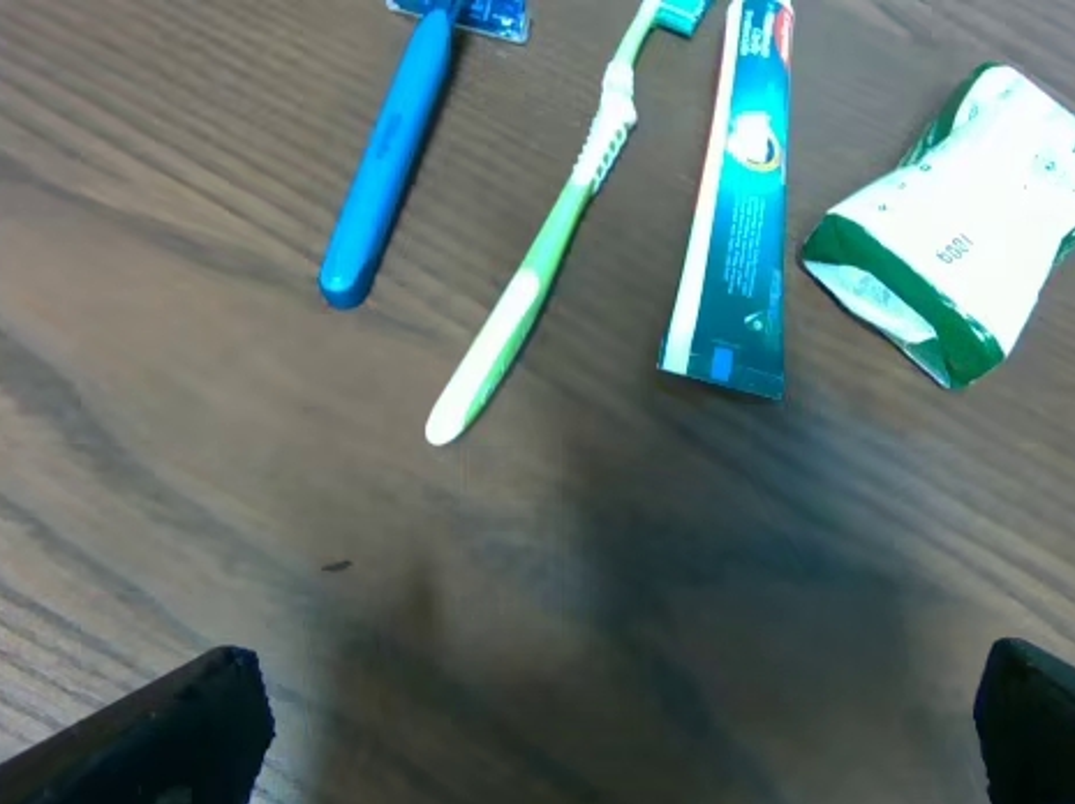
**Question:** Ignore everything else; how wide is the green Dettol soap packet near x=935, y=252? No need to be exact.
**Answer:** roughly 5 cm

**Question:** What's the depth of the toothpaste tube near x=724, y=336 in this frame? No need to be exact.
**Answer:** roughly 19 cm

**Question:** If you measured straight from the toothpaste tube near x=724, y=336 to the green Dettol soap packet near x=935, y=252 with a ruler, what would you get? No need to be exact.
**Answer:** roughly 5 cm

